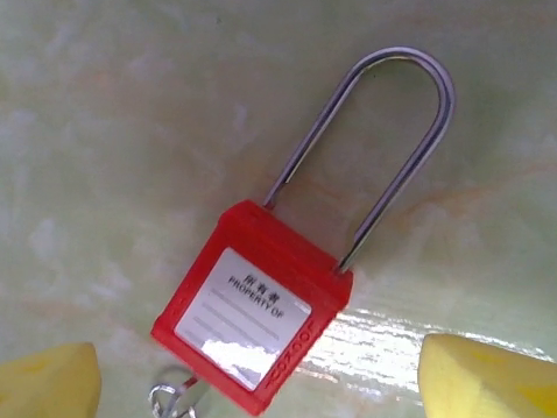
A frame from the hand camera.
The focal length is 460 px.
The long steel shackle located at column 375, row 136 — depth? In meters, please. Number only. 0.124
Need the farther of the red padlock located at column 247, row 323 and the small key located at column 175, row 406 from the camera. small key
what depth is the point at column 326, row 196 at
In meters, please. Number only. 0.130
Please give distance of the small key located at column 175, row 406 from the point at column 380, row 360. In meters, please. Number only. 0.072
Taking depth into account, what's the distance between the long steel shackle located at column 375, row 136 and the red padlock located at column 247, row 323? In meters, please. Number only. 0.061
The point at column 55, row 372 or the point at column 245, row 40, which one's closer? point at column 55, row 372
Would you say the point at column 87, row 150 lies more than 0.11 m from where the camera is? yes
